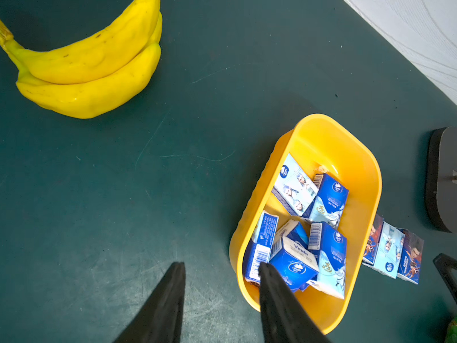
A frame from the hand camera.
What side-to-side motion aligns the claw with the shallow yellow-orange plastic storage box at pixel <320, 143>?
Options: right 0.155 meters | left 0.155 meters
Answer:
right 0.155 meters
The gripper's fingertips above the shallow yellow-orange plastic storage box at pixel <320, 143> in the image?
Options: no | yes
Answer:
no
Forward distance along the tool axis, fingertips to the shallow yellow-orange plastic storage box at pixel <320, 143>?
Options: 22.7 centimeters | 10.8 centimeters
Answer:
22.7 centimeters
